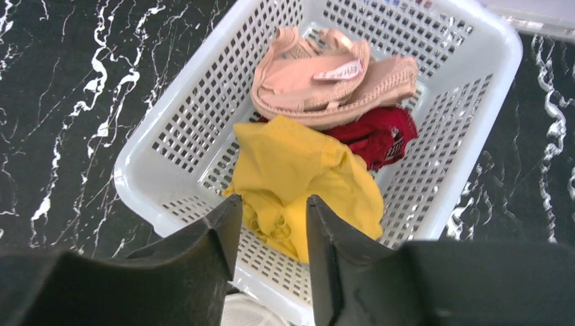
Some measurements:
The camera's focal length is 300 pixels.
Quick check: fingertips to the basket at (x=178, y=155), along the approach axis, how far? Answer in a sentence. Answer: The basket at (x=178, y=155) lies ahead of the gripper tips, along the gripper axis, by 11.8 cm.
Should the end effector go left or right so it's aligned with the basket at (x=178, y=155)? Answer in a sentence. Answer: The basket at (x=178, y=155) lies to the gripper's left.
